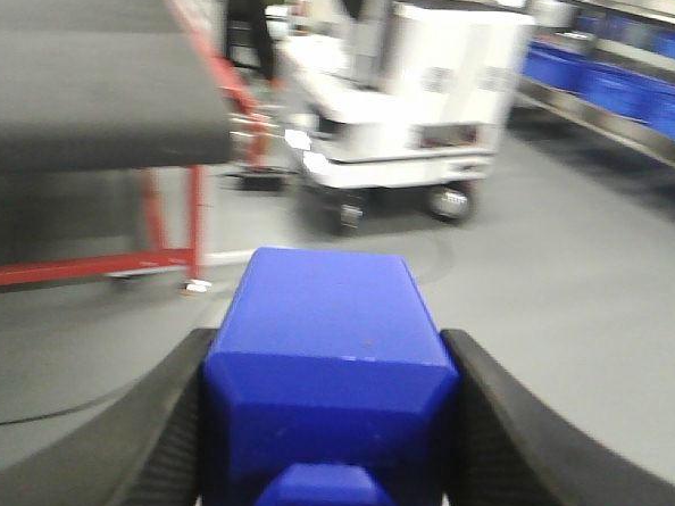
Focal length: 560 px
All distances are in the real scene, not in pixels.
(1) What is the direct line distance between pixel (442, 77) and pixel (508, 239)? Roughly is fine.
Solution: 0.8 meters
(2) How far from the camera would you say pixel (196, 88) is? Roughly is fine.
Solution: 1.0 meters
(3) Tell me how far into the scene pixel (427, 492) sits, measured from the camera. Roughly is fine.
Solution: 0.1 meters
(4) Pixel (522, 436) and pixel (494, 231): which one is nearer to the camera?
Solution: Pixel (522, 436)
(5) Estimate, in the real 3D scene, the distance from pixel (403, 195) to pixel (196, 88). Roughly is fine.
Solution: 1.5 meters
